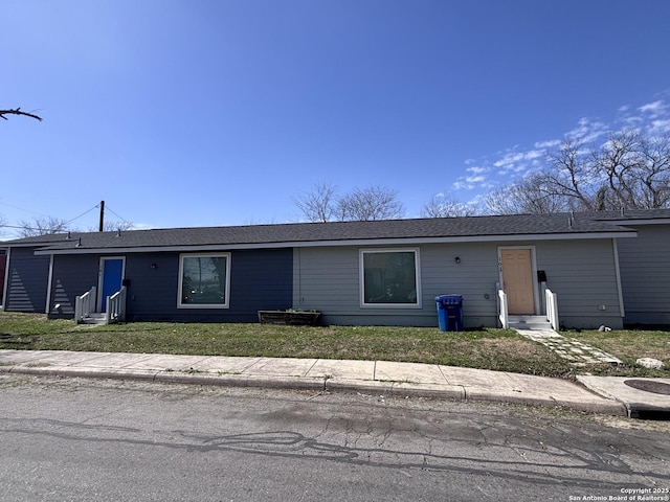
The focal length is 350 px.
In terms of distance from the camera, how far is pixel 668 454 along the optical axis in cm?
339

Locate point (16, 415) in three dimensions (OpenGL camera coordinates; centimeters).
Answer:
(-391, -202, -434)

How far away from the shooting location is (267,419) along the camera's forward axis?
167 inches

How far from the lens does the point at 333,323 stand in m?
11.6

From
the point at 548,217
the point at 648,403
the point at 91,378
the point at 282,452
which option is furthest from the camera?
the point at 548,217

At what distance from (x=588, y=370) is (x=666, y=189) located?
2651 cm

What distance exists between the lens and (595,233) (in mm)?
10039

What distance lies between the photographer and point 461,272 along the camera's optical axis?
36.1ft

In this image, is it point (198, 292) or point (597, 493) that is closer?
point (597, 493)

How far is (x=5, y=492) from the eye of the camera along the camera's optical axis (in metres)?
2.66

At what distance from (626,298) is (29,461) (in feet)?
47.5

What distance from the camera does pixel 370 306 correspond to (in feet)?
37.4

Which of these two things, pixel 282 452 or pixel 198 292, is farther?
pixel 198 292

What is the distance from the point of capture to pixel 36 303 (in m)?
15.6

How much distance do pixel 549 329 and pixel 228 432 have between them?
30.2ft

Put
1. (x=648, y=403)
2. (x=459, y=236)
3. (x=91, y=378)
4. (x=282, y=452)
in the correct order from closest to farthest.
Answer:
1. (x=282, y=452)
2. (x=648, y=403)
3. (x=91, y=378)
4. (x=459, y=236)

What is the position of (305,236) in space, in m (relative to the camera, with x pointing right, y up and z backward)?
(-1.04, 0.49, -12.38)

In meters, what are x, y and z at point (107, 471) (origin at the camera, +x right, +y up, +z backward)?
(-1.93, -1.87, -3.00)

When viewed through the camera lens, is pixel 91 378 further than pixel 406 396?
Yes

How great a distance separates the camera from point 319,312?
38.0 ft

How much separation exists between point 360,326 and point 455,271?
3.43 meters

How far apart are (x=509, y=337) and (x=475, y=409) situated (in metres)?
4.93

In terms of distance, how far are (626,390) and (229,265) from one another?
1095 centimetres
